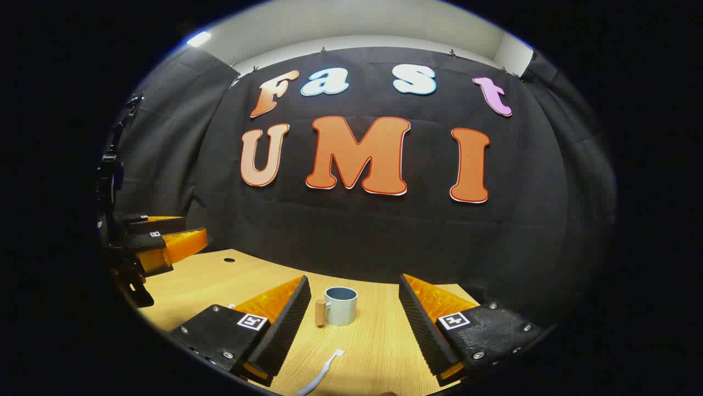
Please give distance of the wooden handle at column 320, row 312 from the pale blue-grey cup at column 340, row 306. [inches]
Answer:
1.9
What distance is the surface at column 413, row 253 from the camera at? [inches]
Answer:
23.4
Quick one: depth of the surface at column 235, row 173? [inches]
Answer:
30.7
How far is the surface at column 348, row 304 from where the picture was taken? [inches]
Answer:
13.0
Is the wooden handle at column 320, row 312 nearer than 6.8 inches to the camera or not? Write 1 for yes and 0 for no.
Answer:
0
I want to know how far the pale blue-grey cup at column 340, row 306 is from the camera. [inches]
Answer:
12.8
